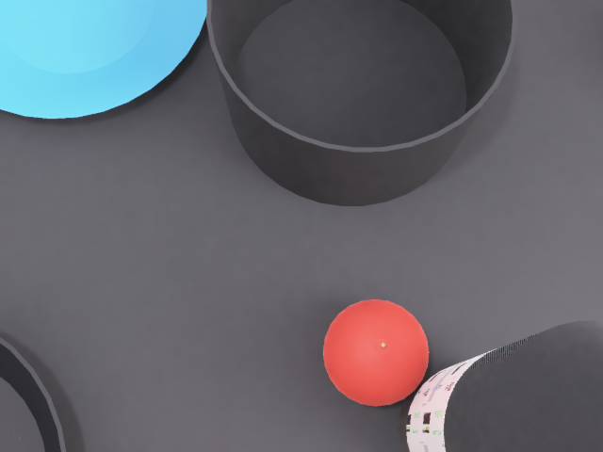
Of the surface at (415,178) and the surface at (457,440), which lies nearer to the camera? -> The surface at (457,440) is in front.
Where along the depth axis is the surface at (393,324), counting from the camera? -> It's 0.434m away.
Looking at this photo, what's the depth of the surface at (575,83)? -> Roughly 0.552m.
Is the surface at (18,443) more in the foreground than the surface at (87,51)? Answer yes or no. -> Yes
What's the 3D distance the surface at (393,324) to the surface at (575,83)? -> Approximately 0.269m.
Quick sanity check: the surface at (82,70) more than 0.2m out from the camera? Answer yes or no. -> Yes
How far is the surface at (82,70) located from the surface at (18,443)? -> Roughly 0.287m in a straight line.
